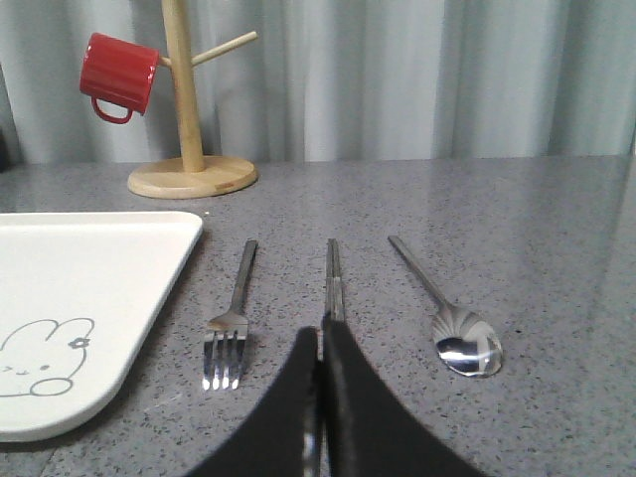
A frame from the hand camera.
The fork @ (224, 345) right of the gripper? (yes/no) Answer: no
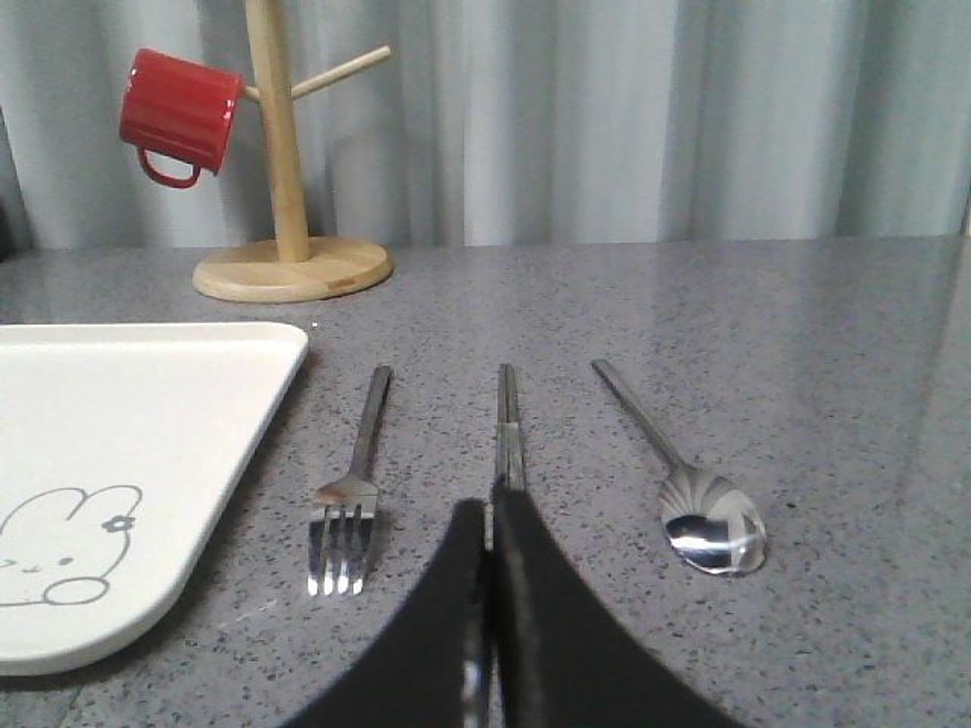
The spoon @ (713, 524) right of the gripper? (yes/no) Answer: yes
